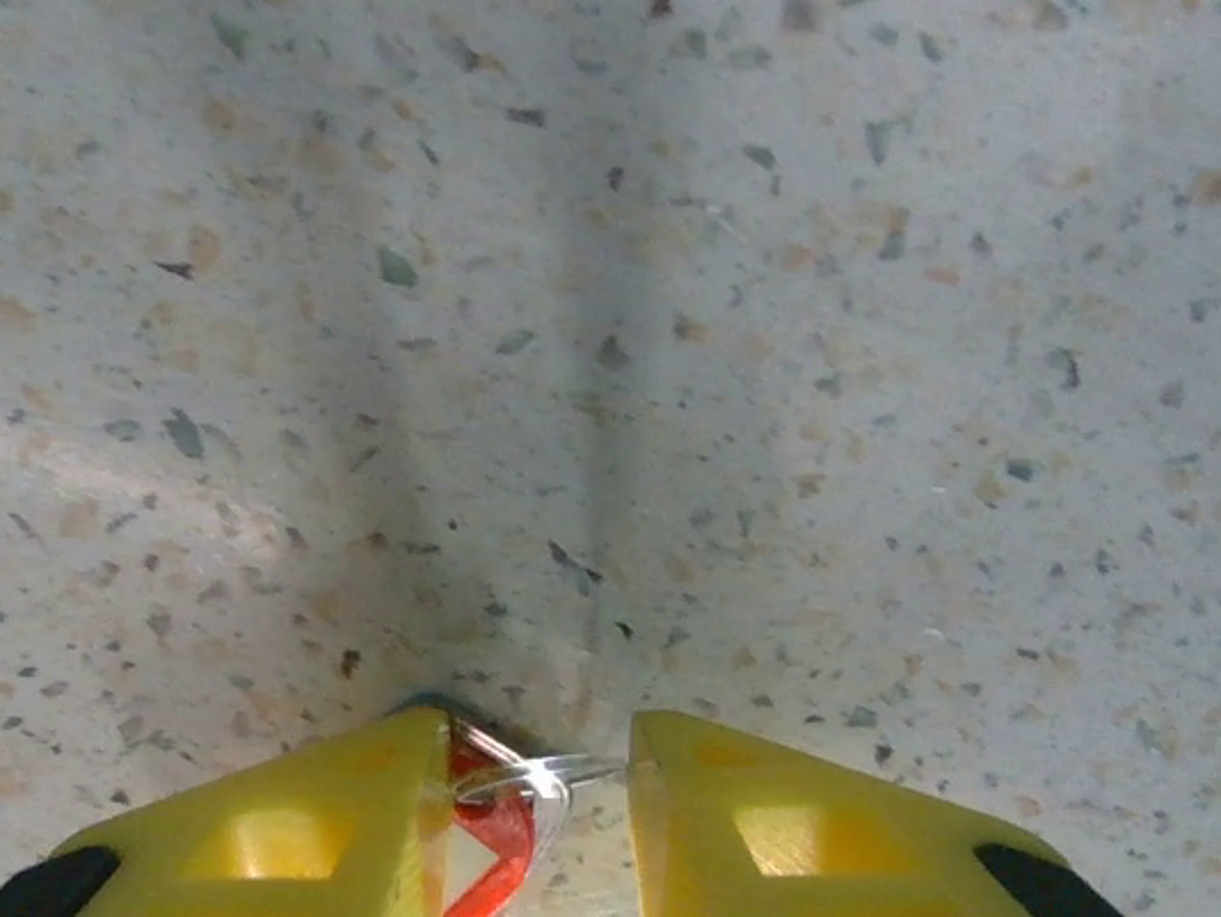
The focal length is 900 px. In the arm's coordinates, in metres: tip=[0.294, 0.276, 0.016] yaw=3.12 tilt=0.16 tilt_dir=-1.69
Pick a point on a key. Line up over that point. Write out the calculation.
Key: at (490, 860)
Spot straight below the gripper: (539, 726)
Error right in the picture ≈ -0.007 m
Error up in the picture ≈ -0.018 m
Picture right, in the arm's axes = (cos(yaw), sin(yaw)) = (cos(3.12), sin(3.12)) = (-1.000, 0.022)
Picture up, in the arm's axes = (-sin(yaw), cos(yaw)) = (-0.022, -1.000)
Move = error right × picture right + error up × picture up = -0.007 × (-1.000, 0.022) + (-0.018) × (-0.022, -1.000) = (0.007, 0.018) m
New position = tip + move = (0.294, 0.276) + (0.007, 0.018) = (0.301, 0.294) m
Length of the move = √(0.007² + 0.018²) = 0.019 m
Already lined up (within 0.02 m)? 0.019 < 0.02, so yes
